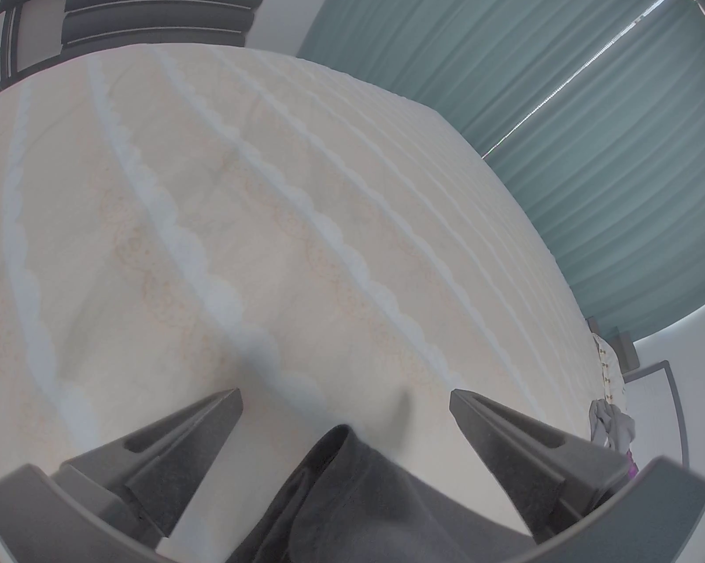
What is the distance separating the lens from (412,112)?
55.1cm

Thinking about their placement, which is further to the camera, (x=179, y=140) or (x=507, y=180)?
(x=507, y=180)

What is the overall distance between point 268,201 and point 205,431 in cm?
12.2

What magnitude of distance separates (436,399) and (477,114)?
60.40 inches

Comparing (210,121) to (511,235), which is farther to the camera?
(511,235)

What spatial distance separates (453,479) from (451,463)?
0.012 m

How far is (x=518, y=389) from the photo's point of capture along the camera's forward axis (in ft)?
0.628

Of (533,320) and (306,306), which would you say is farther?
(533,320)

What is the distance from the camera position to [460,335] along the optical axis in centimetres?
17.3

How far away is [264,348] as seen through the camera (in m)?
0.094

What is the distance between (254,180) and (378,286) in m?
0.105

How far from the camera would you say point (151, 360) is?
2.63 inches

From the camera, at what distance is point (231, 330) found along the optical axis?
0.090 m

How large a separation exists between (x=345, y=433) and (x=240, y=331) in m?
0.068

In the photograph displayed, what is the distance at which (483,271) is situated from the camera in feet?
0.833

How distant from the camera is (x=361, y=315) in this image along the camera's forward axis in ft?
0.428

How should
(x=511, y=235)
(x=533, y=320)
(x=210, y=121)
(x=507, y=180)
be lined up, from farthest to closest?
(x=507, y=180), (x=511, y=235), (x=533, y=320), (x=210, y=121)

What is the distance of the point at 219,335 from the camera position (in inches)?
3.39

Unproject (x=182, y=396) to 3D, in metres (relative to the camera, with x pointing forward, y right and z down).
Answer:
(0.068, -0.064, 0.043)

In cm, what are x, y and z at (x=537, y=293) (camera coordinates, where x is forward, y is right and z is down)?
(37.5, 36.2, 2.1)

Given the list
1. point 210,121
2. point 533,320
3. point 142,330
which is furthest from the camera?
point 533,320

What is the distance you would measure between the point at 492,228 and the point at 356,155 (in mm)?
293

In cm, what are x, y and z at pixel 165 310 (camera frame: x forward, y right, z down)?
(7.7, -7.7, 1.2)
